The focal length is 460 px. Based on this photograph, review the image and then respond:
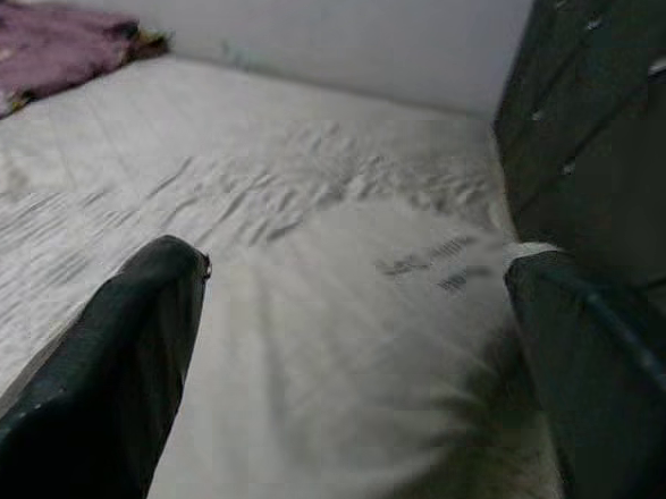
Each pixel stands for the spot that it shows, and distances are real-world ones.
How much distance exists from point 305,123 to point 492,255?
771mm

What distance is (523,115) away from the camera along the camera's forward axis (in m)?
1.019

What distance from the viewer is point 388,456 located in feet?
1.117

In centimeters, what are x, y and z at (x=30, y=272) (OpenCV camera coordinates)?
(-42.7, 3.3, 64.7)

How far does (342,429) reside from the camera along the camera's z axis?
34.0 centimetres

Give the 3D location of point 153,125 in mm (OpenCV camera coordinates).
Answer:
(-421, -291, 1080)

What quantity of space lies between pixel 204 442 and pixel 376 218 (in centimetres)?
34.7

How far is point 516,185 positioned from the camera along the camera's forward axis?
37.14 inches

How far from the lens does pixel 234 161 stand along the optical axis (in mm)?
991

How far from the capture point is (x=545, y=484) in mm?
494

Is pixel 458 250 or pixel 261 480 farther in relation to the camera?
pixel 458 250

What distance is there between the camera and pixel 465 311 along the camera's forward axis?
0.473 m

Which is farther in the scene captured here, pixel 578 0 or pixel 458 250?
pixel 578 0

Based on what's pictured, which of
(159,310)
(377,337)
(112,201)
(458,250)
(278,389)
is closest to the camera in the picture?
(159,310)

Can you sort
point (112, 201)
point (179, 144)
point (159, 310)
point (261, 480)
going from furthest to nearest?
point (179, 144)
point (112, 201)
point (261, 480)
point (159, 310)

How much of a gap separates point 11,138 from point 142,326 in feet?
3.653

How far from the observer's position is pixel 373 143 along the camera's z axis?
1.151 meters

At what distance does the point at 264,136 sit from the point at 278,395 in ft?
2.824

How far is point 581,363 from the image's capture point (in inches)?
3.00

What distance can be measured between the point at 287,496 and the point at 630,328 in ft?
0.932

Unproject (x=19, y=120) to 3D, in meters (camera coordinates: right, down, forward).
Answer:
(-0.698, -0.287, 1.018)

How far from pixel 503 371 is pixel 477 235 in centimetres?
17.9

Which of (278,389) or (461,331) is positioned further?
(461,331)
